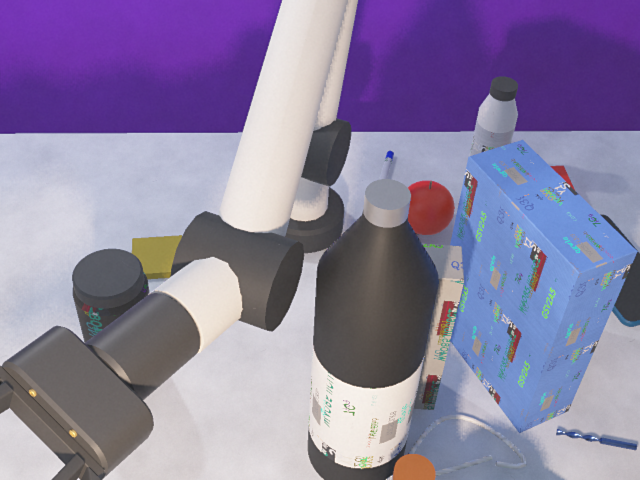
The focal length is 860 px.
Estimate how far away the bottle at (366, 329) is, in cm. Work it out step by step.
True size ≈ 8.3 cm
Endpoints: (314, 327), (428, 333)
Size in pixels = √((428 - 314)² + (333 - 327)²) = 114 px
Depth = focal length · true size / size in pixels = 860 · 8.3 / 114 = 62.6 cm
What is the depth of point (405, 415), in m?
0.69
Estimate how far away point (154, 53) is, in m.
1.21
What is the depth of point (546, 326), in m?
0.71
